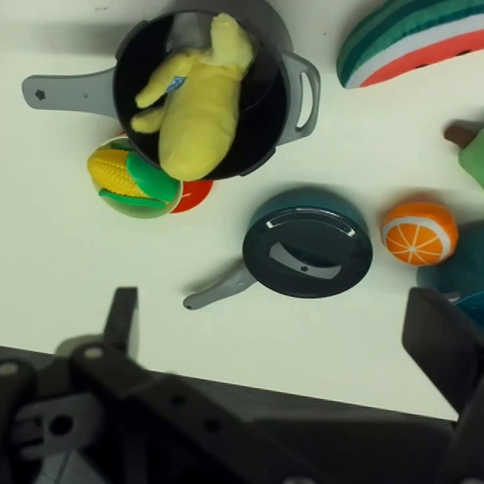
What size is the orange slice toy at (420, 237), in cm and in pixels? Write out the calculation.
Real size ~ 5.4 cm
Endpoints: (414, 200), (425, 265)
Size in pixels = sqrt((425 - 414)**2 + (265 - 200)**2) = 66 px
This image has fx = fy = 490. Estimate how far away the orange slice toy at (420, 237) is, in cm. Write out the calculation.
Distance = focal length * real size / size in pixels = 490 * 5.4 / 66 = 40.1 cm
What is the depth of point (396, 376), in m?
0.582
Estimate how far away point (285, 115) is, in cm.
30.3
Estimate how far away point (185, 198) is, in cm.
44.0
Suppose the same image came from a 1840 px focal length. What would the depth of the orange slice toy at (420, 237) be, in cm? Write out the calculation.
Distance = focal length * real size / size in pixels = 1840 * 5.4 / 66 = 150.5 cm
